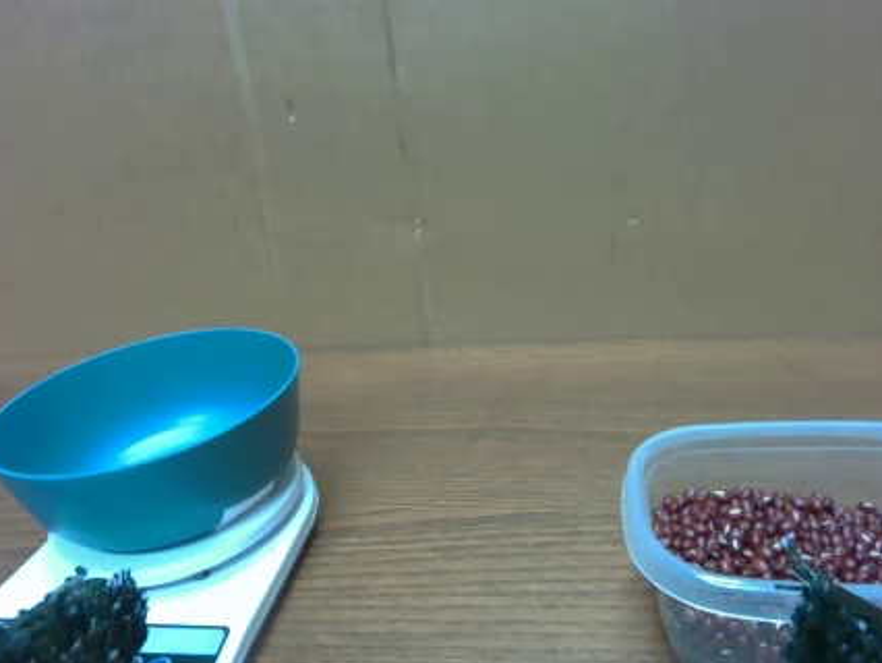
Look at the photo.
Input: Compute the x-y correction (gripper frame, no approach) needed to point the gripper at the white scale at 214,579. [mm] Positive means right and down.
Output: -134, 169
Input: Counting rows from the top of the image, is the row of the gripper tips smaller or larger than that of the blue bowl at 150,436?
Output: larger
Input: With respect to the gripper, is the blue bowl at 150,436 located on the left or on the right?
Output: left
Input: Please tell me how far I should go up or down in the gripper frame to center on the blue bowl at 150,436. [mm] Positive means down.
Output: 149
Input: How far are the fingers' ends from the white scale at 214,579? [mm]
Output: 291
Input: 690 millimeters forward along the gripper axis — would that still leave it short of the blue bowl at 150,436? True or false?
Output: false
